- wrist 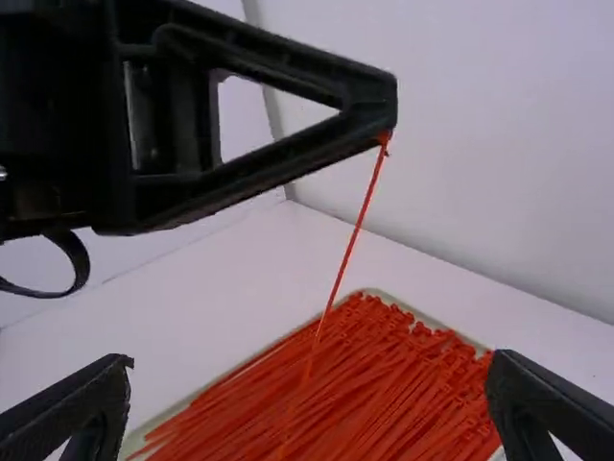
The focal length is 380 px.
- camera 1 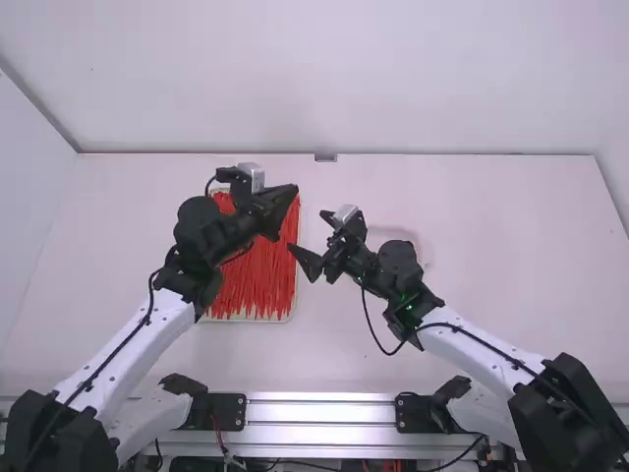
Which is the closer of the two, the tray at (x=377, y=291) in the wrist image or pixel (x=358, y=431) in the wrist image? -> Pixel (x=358, y=431) in the wrist image.
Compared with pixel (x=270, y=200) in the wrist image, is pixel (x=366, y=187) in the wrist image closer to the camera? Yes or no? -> Yes.
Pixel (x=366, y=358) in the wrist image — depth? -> 42.6 cm.
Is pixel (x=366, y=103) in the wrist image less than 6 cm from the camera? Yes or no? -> No.
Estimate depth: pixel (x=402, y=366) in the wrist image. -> 40.7 cm.
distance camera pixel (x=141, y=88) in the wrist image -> 10.1 cm.
